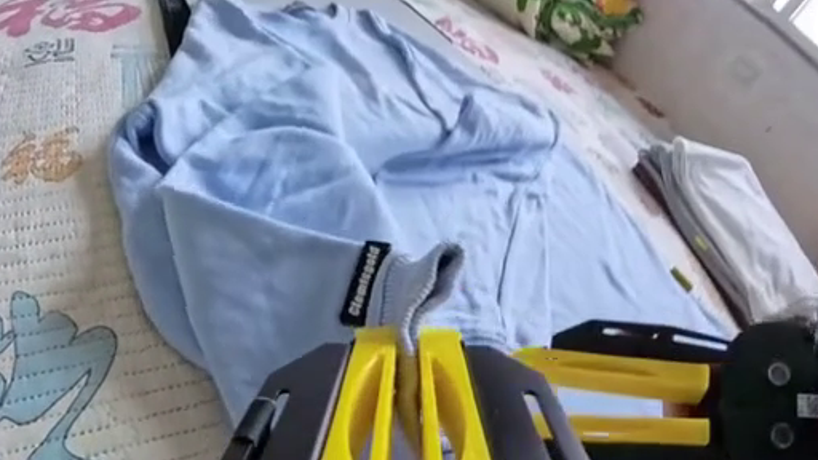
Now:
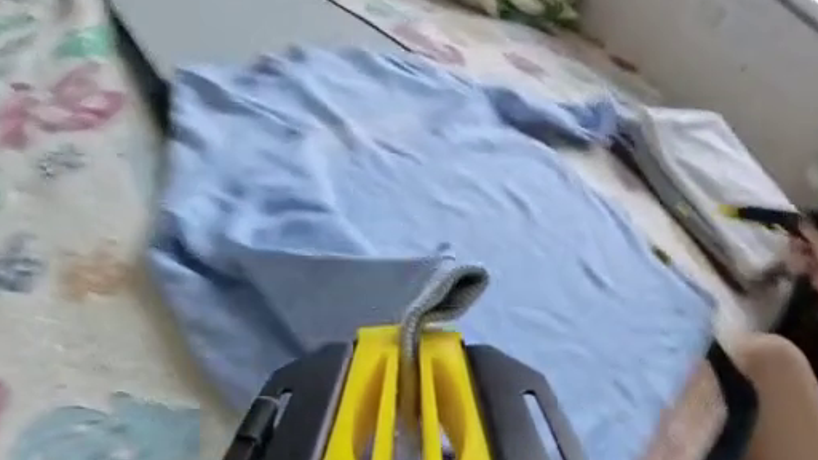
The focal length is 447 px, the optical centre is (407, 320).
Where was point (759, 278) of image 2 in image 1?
[770, 324]
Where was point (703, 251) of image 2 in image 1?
[718, 288]
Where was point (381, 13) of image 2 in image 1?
[424, 4]
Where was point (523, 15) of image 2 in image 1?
[560, 41]
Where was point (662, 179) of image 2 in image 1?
[684, 209]
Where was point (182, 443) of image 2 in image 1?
[83, 366]
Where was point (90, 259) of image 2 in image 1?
[45, 143]
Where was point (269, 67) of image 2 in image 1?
[300, 12]
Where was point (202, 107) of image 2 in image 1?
[218, 28]
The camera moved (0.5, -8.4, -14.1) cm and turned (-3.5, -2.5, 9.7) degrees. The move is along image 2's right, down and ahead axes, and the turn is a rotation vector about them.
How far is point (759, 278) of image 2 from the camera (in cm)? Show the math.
Match in image 1: (770, 324)
Lens distortion: too large to triangulate
Depth ≈ 113.9 cm
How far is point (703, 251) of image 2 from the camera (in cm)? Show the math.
Match in image 1: (718, 288)
Lens distortion: too large to triangulate
Depth ≈ 119.6 cm
